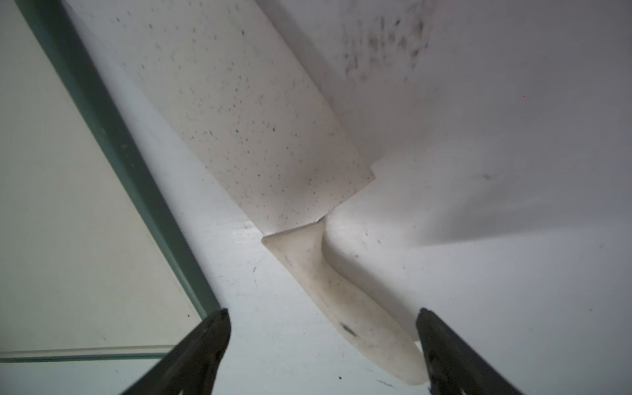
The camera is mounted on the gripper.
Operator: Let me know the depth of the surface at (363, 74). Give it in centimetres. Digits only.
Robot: 9.3
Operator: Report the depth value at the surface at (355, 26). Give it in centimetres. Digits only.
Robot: 8.7
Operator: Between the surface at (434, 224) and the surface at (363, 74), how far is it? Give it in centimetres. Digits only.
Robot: 7.8
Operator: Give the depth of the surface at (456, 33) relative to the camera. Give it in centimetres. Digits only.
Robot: 8.4
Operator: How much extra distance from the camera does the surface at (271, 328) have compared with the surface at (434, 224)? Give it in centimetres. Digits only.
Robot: 4.7
